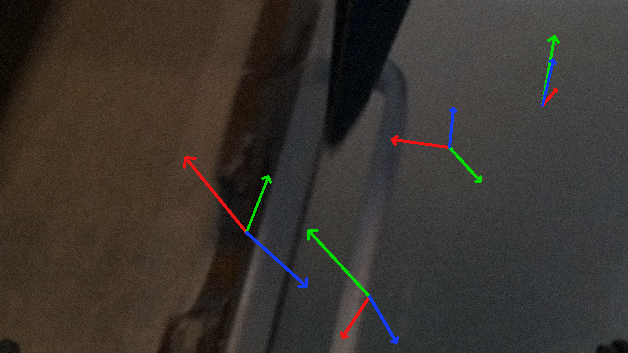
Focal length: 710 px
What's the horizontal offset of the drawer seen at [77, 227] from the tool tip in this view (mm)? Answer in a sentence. It's 68 millimetres to the left.
